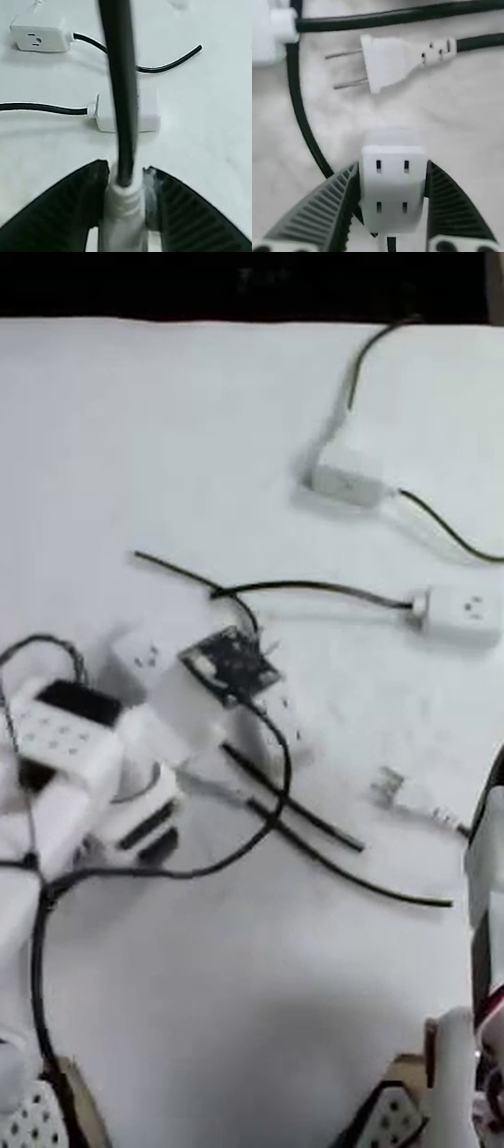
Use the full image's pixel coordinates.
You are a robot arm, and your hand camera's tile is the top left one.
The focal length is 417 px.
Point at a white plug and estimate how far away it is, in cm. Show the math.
Position in the image: (120, 232)
Edges: (103, 216), (145, 219)
Size in the image = √((145 − 103)² + (219 − 216)²) = 42 px
True size ≈ 1.2 cm
Distance = focal length × true size / size in the image = 417 × 1.2 / 42 = 11.9 cm
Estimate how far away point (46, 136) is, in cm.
32.3
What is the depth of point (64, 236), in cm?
10.0
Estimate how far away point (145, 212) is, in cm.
12.1
